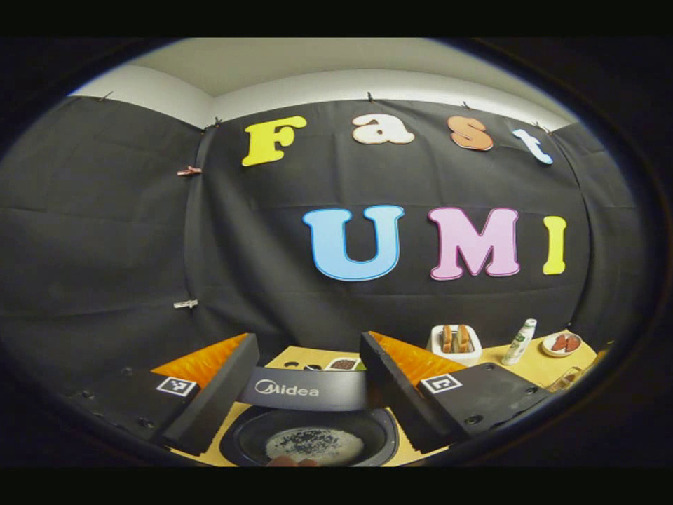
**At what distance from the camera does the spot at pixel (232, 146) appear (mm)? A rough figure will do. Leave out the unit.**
810

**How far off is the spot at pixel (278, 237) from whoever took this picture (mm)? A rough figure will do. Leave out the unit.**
789

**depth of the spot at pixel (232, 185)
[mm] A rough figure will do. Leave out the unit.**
811

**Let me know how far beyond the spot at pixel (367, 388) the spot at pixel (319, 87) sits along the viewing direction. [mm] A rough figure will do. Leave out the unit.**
726

